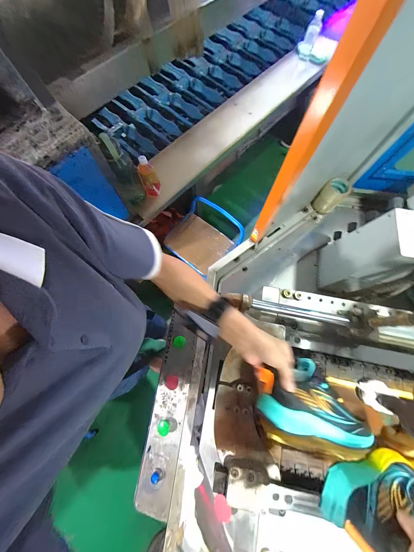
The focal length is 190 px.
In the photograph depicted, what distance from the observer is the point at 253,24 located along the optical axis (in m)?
1.201

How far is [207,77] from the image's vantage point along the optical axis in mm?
1266

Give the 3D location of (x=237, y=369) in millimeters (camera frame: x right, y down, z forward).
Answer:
(69, 214, 434)

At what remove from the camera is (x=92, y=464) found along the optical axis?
3.885 ft

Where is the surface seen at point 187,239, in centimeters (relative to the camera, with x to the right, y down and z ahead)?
(-11.8, -21.8, 113.5)

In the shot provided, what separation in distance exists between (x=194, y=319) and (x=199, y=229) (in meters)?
0.855

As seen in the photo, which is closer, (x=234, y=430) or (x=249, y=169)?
(x=234, y=430)

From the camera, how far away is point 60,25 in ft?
2.221

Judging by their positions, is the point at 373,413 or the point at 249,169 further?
the point at 249,169

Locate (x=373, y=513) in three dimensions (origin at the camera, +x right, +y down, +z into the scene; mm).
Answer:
(232, 331, 265)

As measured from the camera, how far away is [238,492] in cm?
35.5

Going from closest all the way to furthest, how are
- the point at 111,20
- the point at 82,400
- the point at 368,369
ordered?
1. the point at 82,400
2. the point at 368,369
3. the point at 111,20

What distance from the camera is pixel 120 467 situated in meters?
1.189

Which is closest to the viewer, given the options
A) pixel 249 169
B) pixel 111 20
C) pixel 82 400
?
pixel 82 400

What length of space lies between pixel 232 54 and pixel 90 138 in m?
1.385

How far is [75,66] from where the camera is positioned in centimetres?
70.2

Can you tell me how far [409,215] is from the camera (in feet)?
1.514

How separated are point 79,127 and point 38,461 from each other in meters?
0.706

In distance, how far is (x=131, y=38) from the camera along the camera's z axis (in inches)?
25.99

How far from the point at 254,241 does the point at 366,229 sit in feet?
1.092

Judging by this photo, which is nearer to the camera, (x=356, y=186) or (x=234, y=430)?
(x=234, y=430)

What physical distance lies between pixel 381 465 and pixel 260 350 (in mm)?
276

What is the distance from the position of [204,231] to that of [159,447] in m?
0.950
